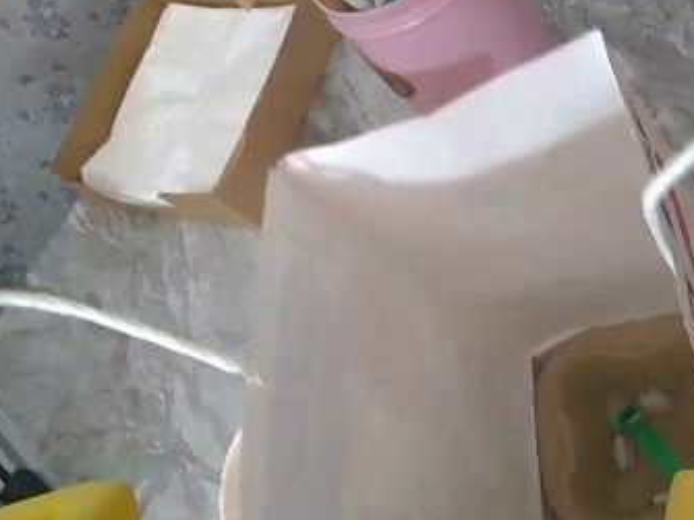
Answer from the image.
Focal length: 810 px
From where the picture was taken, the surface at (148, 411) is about 62 centimeters away.
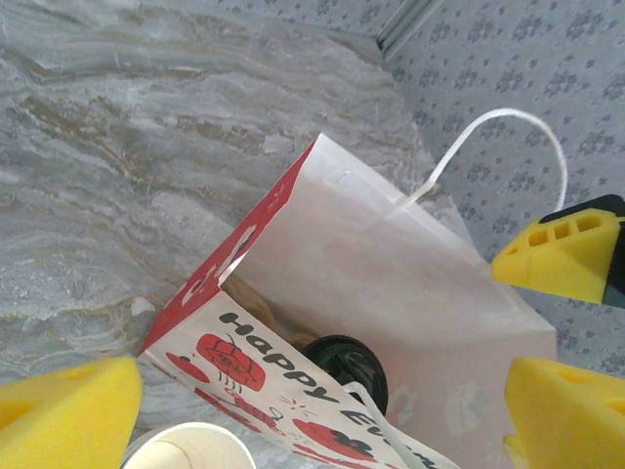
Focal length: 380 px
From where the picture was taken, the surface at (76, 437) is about 7 centimeters away.
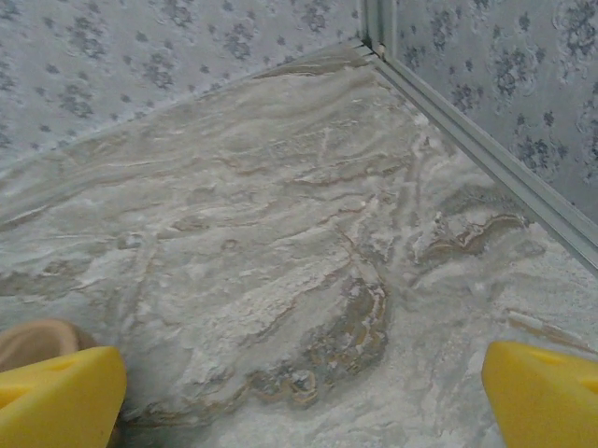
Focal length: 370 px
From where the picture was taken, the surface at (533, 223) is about 28 centimeters away.
